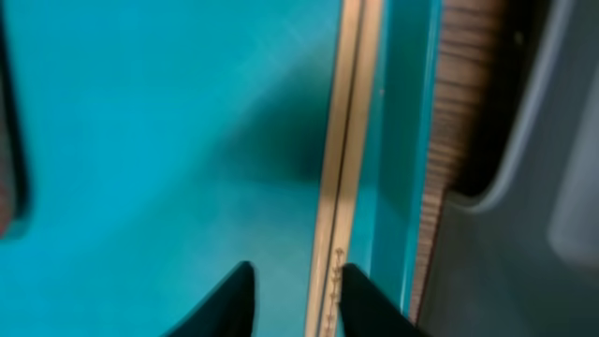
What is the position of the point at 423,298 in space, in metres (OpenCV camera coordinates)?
(0.060, 0.062, 0.144)

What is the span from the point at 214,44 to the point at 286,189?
0.07 meters

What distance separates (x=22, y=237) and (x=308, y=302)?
0.14 metres

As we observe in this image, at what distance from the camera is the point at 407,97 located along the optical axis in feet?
0.38

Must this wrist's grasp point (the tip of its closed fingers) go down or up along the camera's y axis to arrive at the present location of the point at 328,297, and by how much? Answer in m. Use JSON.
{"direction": "down", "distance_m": 0.026}

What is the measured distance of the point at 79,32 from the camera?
0.12 meters

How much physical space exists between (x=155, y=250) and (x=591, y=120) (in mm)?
163

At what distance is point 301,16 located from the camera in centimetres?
12.0

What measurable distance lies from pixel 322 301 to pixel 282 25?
0.12m

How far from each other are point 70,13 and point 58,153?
0.06m

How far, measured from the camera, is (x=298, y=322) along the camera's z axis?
147 millimetres

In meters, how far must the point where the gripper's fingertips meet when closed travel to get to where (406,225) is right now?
0.05

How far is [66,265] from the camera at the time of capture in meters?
0.15

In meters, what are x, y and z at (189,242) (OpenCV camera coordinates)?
(-0.050, 0.035, 0.142)

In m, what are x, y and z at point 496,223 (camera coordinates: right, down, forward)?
(0.067, 0.019, 0.101)

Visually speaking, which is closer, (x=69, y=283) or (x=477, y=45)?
(x=477, y=45)

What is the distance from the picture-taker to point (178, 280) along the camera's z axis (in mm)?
146

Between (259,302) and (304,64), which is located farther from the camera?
(259,302)

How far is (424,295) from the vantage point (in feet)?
0.47

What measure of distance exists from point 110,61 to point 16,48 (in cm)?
4.1

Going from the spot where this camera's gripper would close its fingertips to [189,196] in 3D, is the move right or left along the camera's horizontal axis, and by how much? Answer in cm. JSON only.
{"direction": "left", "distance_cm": 4.8}

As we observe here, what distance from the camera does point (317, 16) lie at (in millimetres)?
120

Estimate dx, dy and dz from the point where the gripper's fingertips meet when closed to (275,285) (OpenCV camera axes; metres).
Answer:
(-0.010, 0.021, 0.049)

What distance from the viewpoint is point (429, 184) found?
13.1 cm

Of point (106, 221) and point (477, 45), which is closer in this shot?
point (477, 45)
